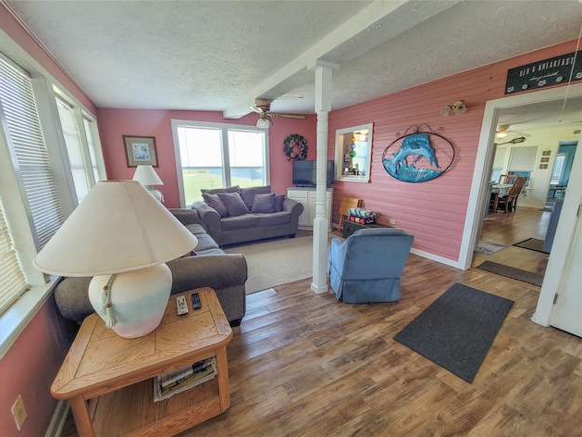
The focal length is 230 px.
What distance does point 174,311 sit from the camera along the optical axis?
135 cm

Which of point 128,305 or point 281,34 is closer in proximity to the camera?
point 128,305

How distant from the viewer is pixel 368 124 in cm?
413

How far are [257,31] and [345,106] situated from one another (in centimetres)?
304

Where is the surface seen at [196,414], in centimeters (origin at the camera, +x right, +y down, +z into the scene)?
(-50, 103, 121)

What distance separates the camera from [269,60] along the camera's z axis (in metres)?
2.31

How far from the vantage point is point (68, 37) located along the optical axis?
175cm

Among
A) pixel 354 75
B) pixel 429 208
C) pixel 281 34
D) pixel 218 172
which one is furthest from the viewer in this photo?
pixel 218 172

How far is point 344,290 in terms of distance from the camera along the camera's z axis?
90.3 inches

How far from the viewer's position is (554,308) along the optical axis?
197 cm

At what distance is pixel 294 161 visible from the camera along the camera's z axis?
5.17m

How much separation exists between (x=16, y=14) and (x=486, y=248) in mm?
5741

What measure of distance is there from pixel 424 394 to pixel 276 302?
138 cm

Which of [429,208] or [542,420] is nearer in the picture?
[542,420]

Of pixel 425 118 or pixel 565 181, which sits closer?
pixel 425 118

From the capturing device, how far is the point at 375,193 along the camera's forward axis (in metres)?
4.23

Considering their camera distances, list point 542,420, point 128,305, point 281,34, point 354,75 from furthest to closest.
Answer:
point 354,75 > point 281,34 > point 542,420 > point 128,305

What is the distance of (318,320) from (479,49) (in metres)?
3.01

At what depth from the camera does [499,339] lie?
1.87 m

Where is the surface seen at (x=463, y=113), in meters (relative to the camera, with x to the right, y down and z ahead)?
(2.15, -1.31, 2.89)

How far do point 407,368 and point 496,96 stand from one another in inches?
119

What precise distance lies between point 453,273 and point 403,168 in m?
1.66

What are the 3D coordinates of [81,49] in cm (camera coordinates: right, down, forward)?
(-176, -142, 193)
